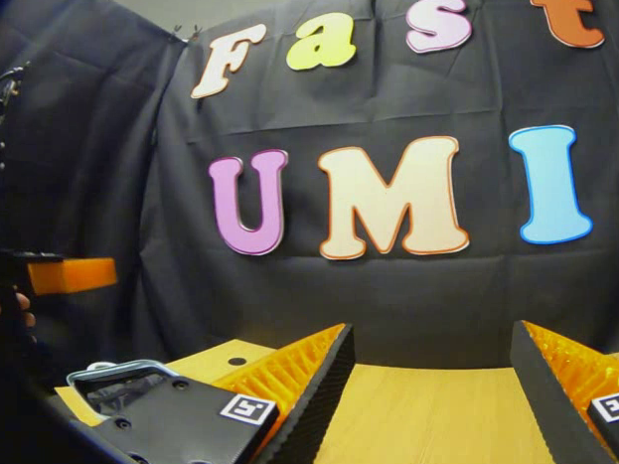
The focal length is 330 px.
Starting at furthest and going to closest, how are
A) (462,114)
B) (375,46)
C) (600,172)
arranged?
(375,46) → (462,114) → (600,172)

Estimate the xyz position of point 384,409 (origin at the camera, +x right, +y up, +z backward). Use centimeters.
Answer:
(11.0, -42.6, -56.4)

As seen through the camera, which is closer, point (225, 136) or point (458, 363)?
point (458, 363)

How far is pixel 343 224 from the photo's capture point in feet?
2.614

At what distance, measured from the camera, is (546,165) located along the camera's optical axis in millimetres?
545

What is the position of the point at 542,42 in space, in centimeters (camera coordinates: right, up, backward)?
(56.0, 57.1, -51.9)

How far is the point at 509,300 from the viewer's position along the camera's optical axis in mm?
602

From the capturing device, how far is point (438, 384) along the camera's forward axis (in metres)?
0.623

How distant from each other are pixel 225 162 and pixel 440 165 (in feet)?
2.178

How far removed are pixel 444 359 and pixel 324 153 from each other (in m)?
0.674

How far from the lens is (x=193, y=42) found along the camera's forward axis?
3.932ft

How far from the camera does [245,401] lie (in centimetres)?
8.8

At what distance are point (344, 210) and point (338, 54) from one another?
537 millimetres

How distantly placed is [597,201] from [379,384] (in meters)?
0.713

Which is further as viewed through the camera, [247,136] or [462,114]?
[247,136]

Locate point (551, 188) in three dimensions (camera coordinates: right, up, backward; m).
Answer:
(0.522, 0.101, -0.541)

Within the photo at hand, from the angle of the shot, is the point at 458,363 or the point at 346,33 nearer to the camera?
the point at 458,363

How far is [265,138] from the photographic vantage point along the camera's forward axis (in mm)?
920

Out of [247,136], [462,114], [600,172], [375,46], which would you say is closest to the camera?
[600,172]

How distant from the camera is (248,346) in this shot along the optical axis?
0.984 meters

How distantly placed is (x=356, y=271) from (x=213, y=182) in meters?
0.572

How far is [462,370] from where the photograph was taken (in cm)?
65.6

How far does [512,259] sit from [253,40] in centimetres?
119.0
